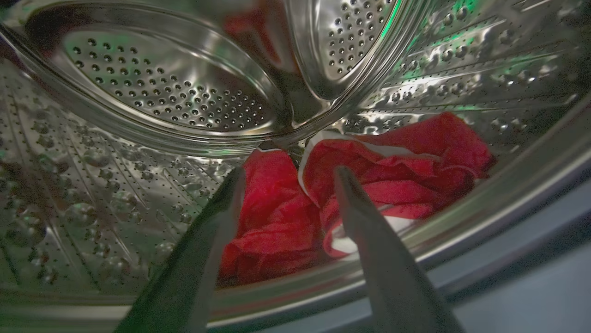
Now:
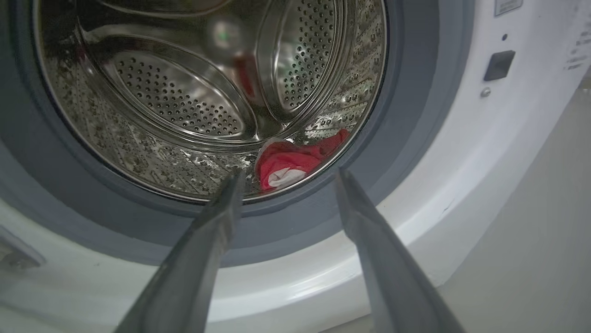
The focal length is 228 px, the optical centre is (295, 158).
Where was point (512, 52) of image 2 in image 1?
out of view
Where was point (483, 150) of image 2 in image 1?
out of view
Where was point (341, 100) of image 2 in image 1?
[430, 57]
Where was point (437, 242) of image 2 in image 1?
out of view
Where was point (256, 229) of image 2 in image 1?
out of view
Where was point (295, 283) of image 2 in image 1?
out of view
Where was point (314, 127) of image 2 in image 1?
[379, 105]
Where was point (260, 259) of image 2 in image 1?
out of view
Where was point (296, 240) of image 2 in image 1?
out of view
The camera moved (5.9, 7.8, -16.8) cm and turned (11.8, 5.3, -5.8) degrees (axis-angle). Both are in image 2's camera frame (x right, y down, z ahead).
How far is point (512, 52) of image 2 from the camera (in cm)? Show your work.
Same point in image 1: out of view, so can't triangulate
Depth ≈ 17.2 cm
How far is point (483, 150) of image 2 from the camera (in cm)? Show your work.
Same point in image 1: out of view, so can't triangulate
Depth ≈ 22.5 cm
